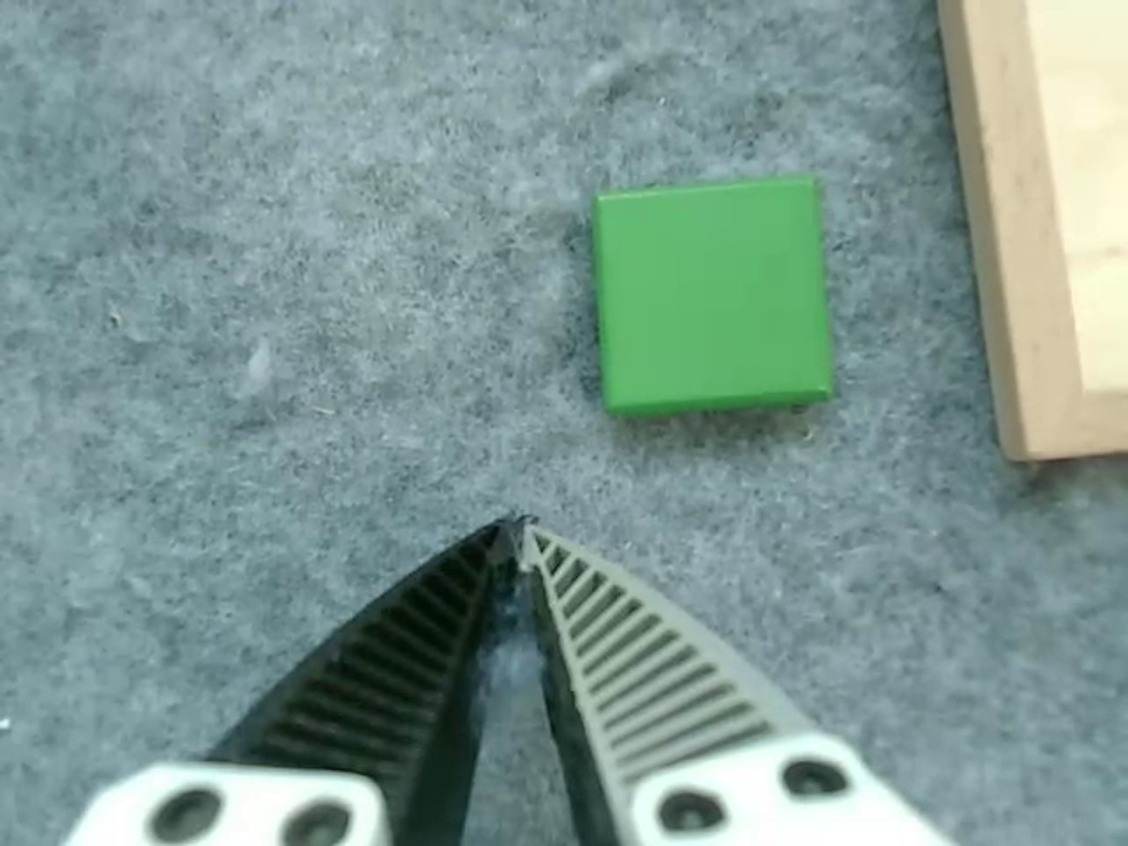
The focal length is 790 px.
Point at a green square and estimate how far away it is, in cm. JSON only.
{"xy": [714, 296], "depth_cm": 12.2}
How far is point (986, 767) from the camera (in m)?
0.122
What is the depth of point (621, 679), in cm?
9.0
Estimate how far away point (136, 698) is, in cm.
13.8
